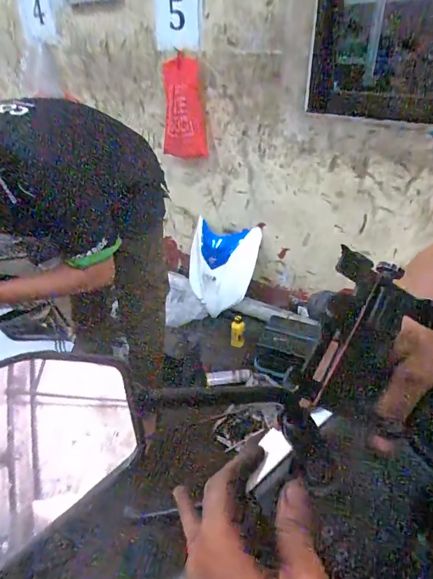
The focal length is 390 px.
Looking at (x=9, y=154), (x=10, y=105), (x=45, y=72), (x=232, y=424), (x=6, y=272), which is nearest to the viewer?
(x=10, y=105)

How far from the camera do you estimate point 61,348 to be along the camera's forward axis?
997 millimetres

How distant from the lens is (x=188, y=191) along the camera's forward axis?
1.848 metres

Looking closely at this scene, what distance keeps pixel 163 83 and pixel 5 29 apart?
0.959 m

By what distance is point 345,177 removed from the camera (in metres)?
1.414

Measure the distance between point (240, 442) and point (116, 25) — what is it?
5.702ft

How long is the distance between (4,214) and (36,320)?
0.268m

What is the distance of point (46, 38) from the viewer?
5.954 feet

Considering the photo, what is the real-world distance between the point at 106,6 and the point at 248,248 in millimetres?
1142

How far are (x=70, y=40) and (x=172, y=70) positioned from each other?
639 millimetres

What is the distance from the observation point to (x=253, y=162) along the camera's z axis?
1587 millimetres

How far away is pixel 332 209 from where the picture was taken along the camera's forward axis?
1.527 m

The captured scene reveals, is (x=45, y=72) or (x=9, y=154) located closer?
(x=9, y=154)

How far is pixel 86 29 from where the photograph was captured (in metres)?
1.697

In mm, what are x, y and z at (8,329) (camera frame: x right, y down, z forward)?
(-457, 88, 853)

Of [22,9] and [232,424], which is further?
[22,9]

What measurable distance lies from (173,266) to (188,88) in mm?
892

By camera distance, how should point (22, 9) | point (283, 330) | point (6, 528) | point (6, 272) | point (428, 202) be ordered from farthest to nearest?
point (22, 9)
point (283, 330)
point (428, 202)
point (6, 272)
point (6, 528)

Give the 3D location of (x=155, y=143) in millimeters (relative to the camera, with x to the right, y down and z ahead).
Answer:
(-283, -672, 1803)

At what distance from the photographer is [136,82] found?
5.669 feet

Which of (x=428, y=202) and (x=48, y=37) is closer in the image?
(x=428, y=202)

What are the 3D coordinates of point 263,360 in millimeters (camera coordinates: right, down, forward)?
(191, 288, 1579)

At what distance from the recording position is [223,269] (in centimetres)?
189.9
